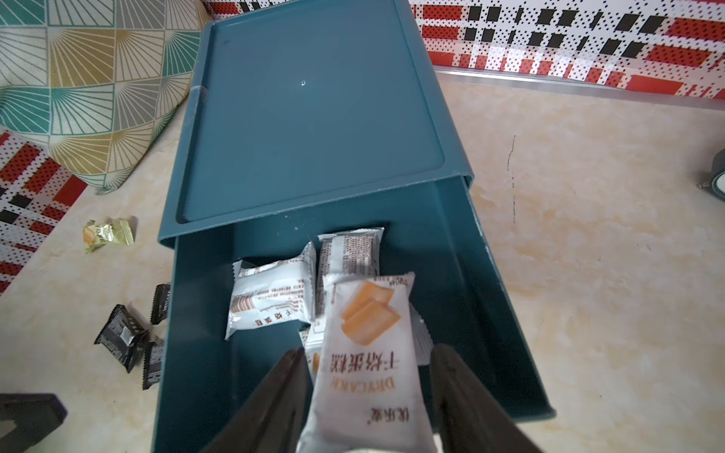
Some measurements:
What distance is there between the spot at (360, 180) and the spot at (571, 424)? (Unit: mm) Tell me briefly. Best guess: 329 mm.
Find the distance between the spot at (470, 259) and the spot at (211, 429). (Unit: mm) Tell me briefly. roughly 187 mm
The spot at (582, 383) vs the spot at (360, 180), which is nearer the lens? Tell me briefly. The spot at (360, 180) is in front.
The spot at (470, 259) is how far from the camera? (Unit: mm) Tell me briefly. That's 163 mm.
